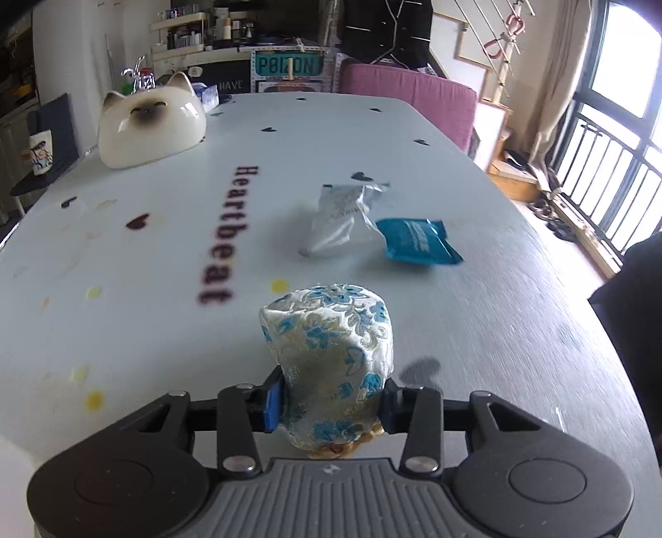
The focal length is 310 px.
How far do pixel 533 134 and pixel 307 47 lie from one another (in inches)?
76.84

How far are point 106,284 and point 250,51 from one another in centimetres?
164.4

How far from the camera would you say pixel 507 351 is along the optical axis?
0.194 meters

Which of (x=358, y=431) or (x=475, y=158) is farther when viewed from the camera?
(x=475, y=158)

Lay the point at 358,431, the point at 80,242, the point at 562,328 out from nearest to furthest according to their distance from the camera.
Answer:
the point at 358,431 → the point at 562,328 → the point at 80,242

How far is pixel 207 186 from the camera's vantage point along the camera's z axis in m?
0.307

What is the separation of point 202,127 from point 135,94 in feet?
0.406

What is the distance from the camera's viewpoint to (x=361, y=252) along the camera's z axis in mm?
248

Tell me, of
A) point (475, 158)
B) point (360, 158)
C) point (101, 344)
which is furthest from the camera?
point (475, 158)

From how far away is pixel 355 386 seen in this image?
0.112 m

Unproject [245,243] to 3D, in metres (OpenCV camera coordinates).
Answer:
(-0.070, -0.048, 0.246)

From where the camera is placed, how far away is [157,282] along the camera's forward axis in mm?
210

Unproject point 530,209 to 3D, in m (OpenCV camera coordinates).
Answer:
(1.570, -0.726, 1.975)

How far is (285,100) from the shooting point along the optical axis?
586 mm

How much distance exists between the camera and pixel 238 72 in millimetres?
1275

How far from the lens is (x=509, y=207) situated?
342mm

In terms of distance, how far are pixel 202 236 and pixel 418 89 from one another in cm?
154.1

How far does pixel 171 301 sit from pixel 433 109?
1649mm

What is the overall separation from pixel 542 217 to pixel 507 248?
225.1 cm

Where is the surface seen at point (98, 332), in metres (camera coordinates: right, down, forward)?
(-0.165, 0.022, 0.175)

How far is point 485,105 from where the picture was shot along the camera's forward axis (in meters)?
1.443

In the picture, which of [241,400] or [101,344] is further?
[101,344]

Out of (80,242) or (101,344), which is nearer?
(101,344)
